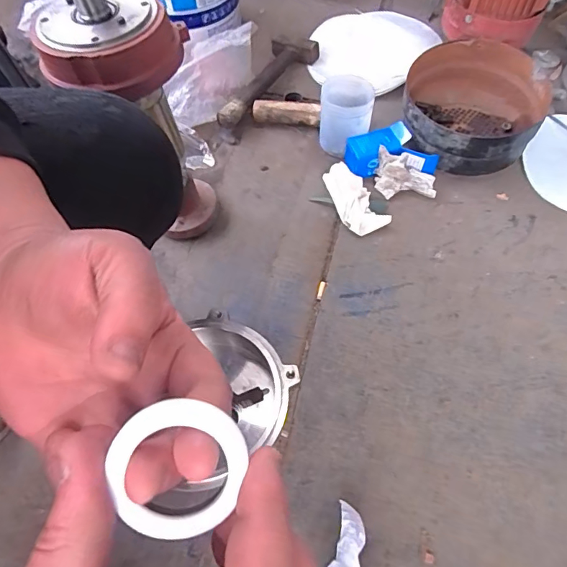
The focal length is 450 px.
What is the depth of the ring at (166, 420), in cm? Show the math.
Opposite edges: (104, 467), (248, 467)
Real size across the line of sight ≈ 5.0 cm
Size in the image = 248 − 104 = 144 px
Depth = focal length × real size / size in the image = 450 × 5.0 / 144 = 15.6 cm
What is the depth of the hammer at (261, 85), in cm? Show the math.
Opposite edges: (217, 120), (315, 41)
Real size across the line of sight ≈ 26.3 cm
Size in the image = √((315 − 217)² + (120 − 41)²) = 126 px
Depth = focal length × real size / size in the image = 450 × 26.3 / 126 = 93.9 cm
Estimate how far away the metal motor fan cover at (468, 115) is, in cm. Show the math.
Opposite edges: (403, 107), (550, 107)
Real size across the line of sight ≈ 27.9 cm
Size in the image = 550 − 403 = 147 px
Depth = focal length × real size / size in the image = 450 × 27.9 / 147 = 85.4 cm
